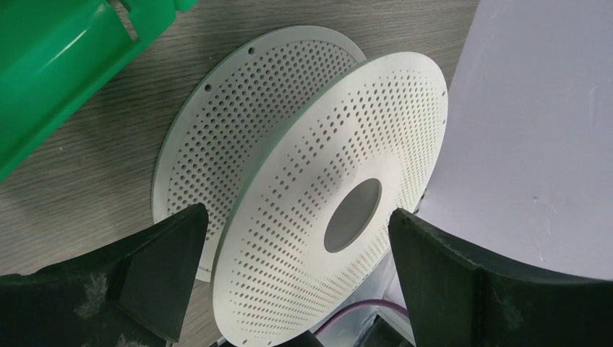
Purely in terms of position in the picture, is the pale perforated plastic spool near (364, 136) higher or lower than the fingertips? higher
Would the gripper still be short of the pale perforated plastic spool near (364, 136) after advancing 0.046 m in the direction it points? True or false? false
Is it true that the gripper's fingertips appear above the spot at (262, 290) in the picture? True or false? true
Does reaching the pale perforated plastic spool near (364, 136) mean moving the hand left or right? right
